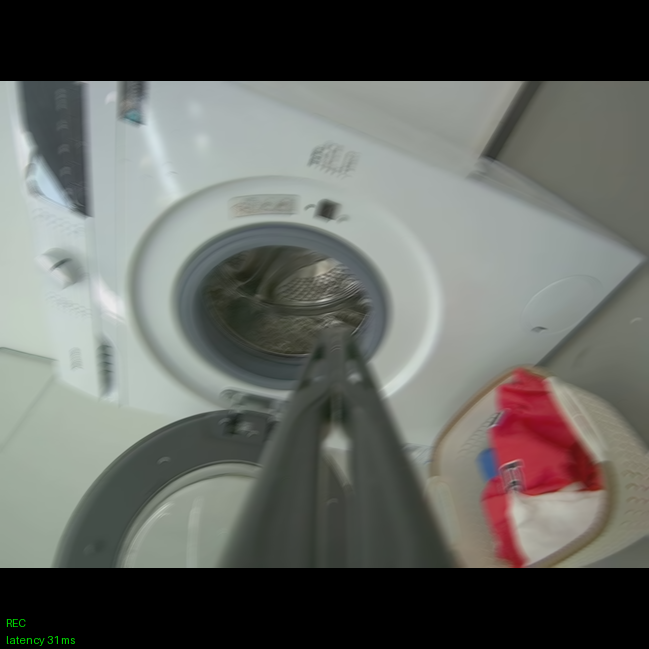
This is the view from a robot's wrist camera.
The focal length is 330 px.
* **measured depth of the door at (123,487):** 53.0 centimetres.
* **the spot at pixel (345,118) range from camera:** 40.3 centimetres.
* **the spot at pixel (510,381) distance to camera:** 49.9 centimetres.
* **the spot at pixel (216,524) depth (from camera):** 54.4 centimetres.
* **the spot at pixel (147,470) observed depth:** 54.8 centimetres.
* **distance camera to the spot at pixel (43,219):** 43.8 centimetres.
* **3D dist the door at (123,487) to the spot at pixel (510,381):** 62.7 centimetres.
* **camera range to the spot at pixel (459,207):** 40.6 centimetres.
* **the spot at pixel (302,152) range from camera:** 36.7 centimetres.
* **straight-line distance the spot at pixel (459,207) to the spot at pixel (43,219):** 54.2 centimetres.
